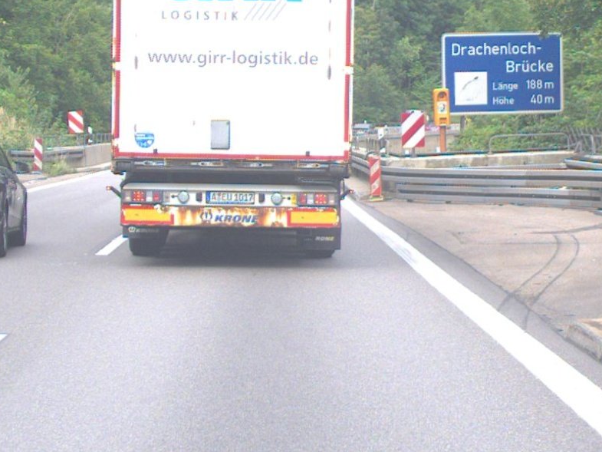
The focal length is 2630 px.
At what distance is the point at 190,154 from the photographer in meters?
26.9

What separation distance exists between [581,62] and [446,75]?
8526 mm

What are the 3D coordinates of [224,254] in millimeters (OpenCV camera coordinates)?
(-880, 321, 30260)

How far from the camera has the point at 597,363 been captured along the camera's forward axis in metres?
17.0

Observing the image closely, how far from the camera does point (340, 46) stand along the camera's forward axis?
1060 inches

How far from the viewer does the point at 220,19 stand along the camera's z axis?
26883 millimetres

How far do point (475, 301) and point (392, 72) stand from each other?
15.8 feet

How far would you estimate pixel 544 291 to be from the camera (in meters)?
24.4

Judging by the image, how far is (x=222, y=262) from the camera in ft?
93.5

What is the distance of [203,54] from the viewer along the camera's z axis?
2691 cm

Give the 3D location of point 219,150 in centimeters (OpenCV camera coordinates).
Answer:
(-84, -78, 2717)

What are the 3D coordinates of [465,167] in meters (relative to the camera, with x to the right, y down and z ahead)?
(3.37, -1.19, 53.91)

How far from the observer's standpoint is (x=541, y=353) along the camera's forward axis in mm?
17571

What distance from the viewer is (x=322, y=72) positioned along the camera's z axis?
26.9 meters
